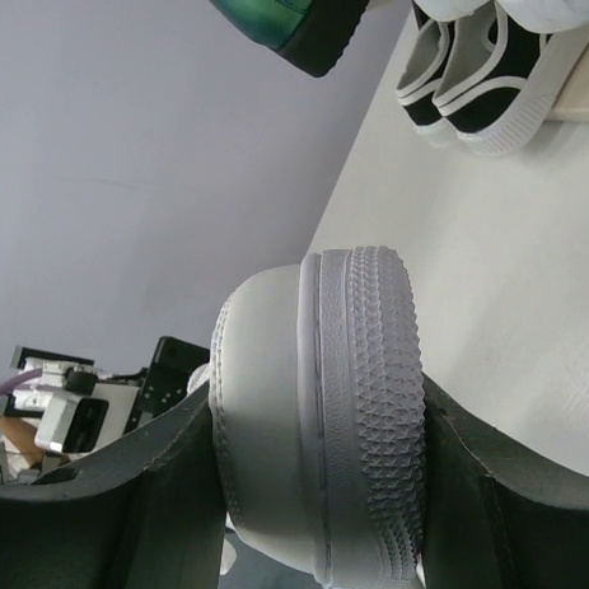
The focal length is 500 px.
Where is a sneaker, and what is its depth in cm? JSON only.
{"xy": [508, 70], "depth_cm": 40.9}
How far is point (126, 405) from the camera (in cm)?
39.4
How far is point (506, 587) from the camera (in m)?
0.06
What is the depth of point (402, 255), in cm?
63.9
